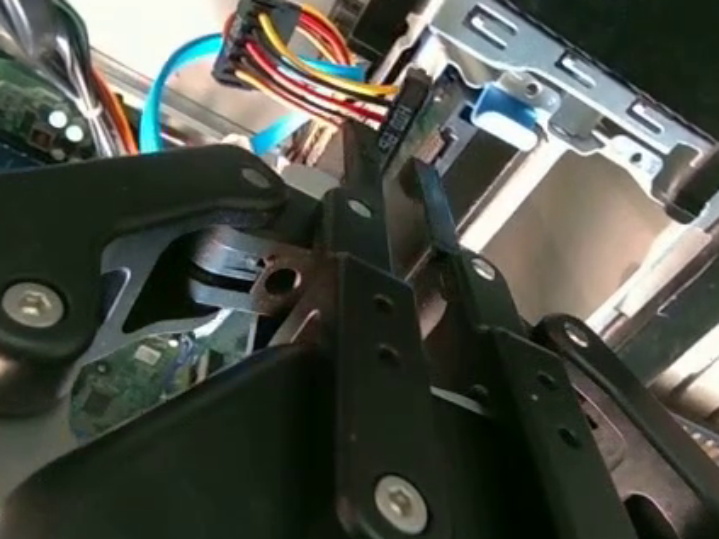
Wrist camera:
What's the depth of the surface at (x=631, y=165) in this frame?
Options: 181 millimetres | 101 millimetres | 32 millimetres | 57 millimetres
181 millimetres
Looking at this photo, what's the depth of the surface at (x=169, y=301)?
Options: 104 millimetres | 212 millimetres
104 millimetres
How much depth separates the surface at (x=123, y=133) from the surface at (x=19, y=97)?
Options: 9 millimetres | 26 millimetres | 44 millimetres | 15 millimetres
44 millimetres
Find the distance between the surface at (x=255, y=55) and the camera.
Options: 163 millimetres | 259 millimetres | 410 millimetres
163 millimetres
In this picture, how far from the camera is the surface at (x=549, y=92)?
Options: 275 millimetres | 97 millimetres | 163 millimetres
163 millimetres
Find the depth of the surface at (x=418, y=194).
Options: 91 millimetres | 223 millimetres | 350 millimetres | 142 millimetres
142 millimetres
